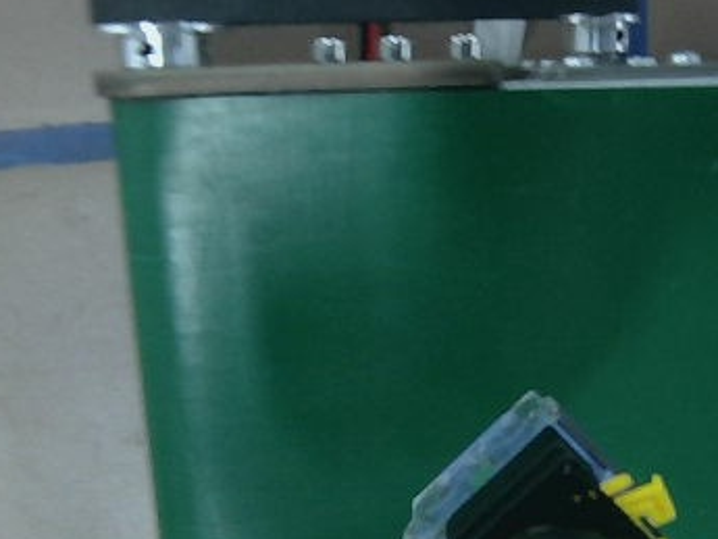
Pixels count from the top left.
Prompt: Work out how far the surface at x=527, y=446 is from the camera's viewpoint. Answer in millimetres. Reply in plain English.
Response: In camera coordinates, the surface at x=527, y=446 has a depth of 185 millimetres.

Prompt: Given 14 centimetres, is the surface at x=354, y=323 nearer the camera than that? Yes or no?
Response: no

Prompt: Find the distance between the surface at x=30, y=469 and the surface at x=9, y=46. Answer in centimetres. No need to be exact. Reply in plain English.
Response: The surface at x=30, y=469 and the surface at x=9, y=46 are 12 centimetres apart.

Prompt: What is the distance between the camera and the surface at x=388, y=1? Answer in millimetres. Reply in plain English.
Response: The depth of the surface at x=388, y=1 is 209 millimetres.

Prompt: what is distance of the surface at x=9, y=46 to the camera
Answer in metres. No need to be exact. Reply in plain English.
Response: The camera is separated from the surface at x=9, y=46 by 0.26 metres.

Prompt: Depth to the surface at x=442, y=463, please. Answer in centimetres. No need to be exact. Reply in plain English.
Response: In camera coordinates, the surface at x=442, y=463 has a depth of 22 centimetres.

